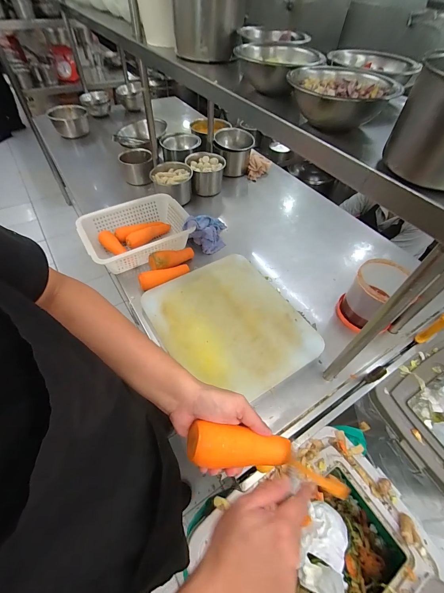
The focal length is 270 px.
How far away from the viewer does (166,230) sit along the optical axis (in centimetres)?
93.9

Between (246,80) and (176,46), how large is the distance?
273 mm

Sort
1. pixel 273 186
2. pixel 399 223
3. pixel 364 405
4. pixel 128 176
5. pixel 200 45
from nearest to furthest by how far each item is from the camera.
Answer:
1. pixel 200 45
2. pixel 364 405
3. pixel 128 176
4. pixel 273 186
5. pixel 399 223

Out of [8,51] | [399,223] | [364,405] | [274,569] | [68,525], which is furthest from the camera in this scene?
[8,51]

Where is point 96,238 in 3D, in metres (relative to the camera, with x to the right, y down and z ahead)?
(-0.395, -0.183, 0.846)

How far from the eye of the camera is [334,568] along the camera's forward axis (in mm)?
547

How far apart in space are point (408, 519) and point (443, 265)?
2.014 feet

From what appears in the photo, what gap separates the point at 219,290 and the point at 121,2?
0.87 m

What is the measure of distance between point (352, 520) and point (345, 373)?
1.350ft

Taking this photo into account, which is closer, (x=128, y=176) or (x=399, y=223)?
(x=128, y=176)

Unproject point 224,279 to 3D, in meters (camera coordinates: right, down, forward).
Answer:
(0.008, -0.051, 0.789)

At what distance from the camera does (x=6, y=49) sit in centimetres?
160.0

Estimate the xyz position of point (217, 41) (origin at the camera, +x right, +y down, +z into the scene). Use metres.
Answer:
(-0.009, -0.536, 0.565)

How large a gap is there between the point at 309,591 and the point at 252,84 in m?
1.02

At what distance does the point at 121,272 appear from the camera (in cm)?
80.8

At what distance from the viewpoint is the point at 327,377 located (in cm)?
62.2

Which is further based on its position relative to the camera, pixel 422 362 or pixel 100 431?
pixel 422 362

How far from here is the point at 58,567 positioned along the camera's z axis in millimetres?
207

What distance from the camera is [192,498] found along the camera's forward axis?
3.753 feet

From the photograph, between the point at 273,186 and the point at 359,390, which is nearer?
the point at 359,390

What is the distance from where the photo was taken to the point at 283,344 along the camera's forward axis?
2.187ft

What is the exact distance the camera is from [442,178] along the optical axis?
0.989 feet

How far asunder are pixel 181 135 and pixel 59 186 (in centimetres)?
149.8
